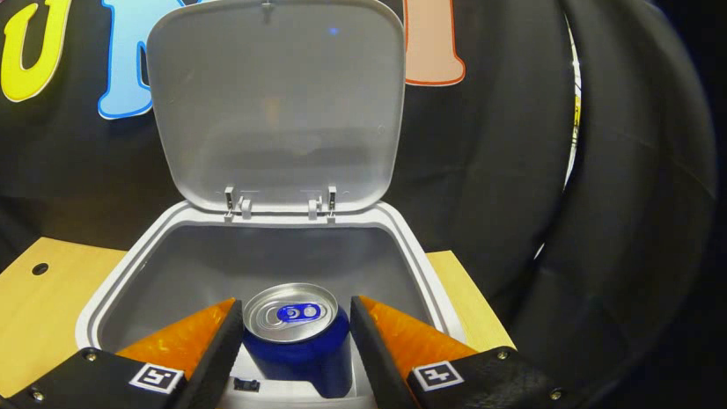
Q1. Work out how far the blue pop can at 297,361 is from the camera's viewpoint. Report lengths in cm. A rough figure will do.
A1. Seen from the camera, the blue pop can at 297,361 lies at a depth of 12 cm.

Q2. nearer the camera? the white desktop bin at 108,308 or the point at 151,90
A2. Checking the white desktop bin at 108,308 against the point at 151,90, the one with less depth is the white desktop bin at 108,308.

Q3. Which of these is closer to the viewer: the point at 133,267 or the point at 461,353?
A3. The point at 133,267 and the point at 461,353 differ in depth, and the closer of them is the point at 461,353.

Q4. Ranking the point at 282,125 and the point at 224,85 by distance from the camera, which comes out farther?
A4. Between the point at 282,125 and the point at 224,85, the object deeper in the scene is the point at 282,125.

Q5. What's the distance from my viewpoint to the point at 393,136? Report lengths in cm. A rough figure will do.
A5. Relative to the camera, the point at 393,136 sits at a depth of 21 cm.

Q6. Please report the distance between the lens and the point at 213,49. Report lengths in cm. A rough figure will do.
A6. In this image, the depth of the point at 213,49 is roughly 14 cm.

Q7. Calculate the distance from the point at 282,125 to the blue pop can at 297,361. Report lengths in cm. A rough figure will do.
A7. The distance of the point at 282,125 from the blue pop can at 297,361 is about 17 cm.

